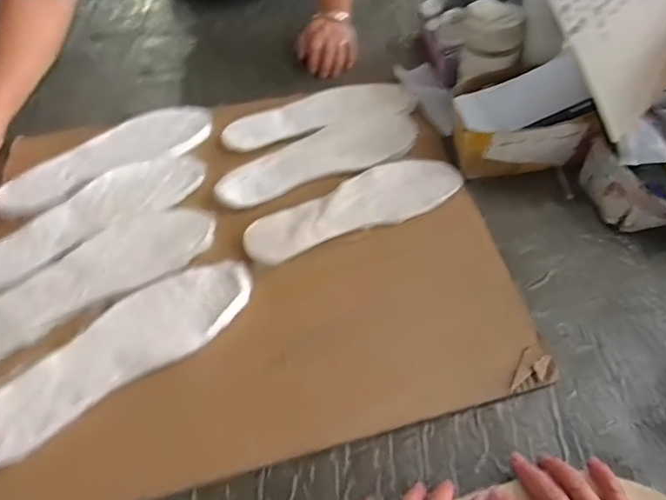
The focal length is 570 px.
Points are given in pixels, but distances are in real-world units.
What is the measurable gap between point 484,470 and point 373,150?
0.418 meters

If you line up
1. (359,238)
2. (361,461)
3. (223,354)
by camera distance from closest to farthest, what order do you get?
(361,461) → (223,354) → (359,238)

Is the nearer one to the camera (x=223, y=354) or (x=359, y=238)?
(x=223, y=354)

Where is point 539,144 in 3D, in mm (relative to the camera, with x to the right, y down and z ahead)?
(258, -132, 679)

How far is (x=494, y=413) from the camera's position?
0.560 meters

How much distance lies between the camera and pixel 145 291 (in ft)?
2.148

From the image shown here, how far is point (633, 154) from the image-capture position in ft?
2.152

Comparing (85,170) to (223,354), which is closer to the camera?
(223,354)

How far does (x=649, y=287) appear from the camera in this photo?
62.6cm

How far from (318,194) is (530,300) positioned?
0.960 ft

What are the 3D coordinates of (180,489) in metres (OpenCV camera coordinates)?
(-0.136, 0.216, 0.564)

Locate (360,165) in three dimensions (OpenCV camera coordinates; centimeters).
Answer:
(3.8, -11.3, 75.1)

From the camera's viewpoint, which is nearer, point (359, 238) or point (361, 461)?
point (361, 461)

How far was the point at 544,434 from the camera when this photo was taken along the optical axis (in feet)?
1.780

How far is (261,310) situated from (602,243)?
16.09 inches

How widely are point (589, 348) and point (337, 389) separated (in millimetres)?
268

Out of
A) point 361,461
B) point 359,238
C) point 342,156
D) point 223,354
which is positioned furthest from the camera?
point 342,156

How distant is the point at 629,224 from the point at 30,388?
67.0cm

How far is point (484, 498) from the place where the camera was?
48.0 centimetres

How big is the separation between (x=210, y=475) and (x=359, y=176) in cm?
36.9

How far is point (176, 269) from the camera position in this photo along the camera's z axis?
68.6 cm

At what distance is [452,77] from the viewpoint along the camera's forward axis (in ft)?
2.798

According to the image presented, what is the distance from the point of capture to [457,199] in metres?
0.707
